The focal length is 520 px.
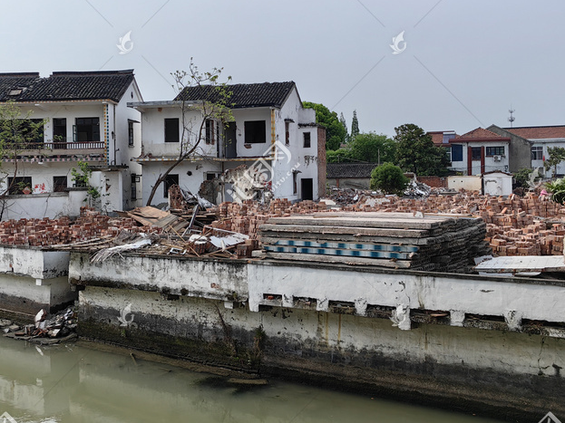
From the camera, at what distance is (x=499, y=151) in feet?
147

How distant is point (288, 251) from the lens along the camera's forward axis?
9.28 m

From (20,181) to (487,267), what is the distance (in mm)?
22344

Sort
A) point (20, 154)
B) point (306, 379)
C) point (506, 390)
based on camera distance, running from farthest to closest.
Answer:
point (20, 154)
point (306, 379)
point (506, 390)

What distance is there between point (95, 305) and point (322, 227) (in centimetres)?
555

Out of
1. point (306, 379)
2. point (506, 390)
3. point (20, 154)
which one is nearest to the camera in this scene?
point (506, 390)

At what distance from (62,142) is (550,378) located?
22287mm

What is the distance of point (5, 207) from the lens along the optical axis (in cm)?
1917

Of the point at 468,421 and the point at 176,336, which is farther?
the point at 176,336

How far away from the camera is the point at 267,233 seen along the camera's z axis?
9.50 meters

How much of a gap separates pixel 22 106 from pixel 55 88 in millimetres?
1798

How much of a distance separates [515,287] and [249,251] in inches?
195

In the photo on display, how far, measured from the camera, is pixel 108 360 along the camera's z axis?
10512 mm

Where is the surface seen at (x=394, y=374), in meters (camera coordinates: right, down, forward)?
(1.76, 2.56, 8.48)

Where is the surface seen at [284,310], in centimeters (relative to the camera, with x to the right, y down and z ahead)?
(2, 172, 926)

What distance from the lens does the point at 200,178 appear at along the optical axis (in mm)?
23469

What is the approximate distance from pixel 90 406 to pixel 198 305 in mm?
2489

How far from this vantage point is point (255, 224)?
12.4 m

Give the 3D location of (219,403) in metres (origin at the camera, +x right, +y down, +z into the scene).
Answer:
(-1.02, 3.09, 8.62)

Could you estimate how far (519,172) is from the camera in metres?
41.3

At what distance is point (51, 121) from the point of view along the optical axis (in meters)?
24.2

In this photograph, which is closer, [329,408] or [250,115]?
[329,408]

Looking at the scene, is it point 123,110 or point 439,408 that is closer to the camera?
point 439,408
